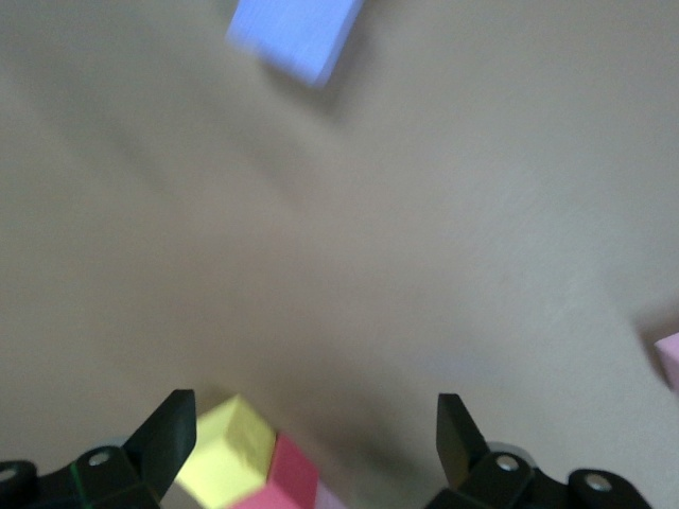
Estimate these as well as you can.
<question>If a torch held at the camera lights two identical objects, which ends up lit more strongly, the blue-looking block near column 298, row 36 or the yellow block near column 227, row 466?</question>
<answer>the blue-looking block</answer>
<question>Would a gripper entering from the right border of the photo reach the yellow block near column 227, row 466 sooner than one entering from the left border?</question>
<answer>no</answer>
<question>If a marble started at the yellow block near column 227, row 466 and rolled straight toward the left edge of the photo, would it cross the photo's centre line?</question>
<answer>no</answer>
